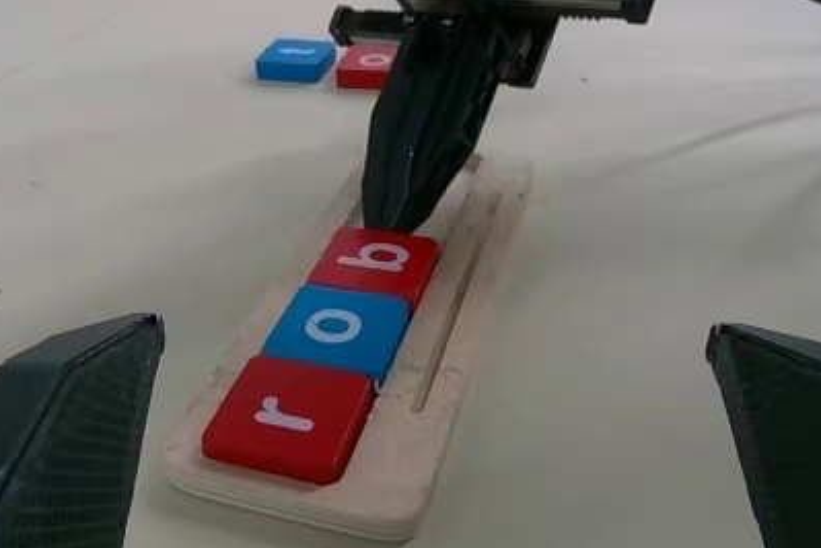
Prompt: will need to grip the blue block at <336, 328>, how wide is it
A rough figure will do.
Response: 3 cm

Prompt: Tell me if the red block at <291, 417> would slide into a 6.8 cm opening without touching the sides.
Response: Yep

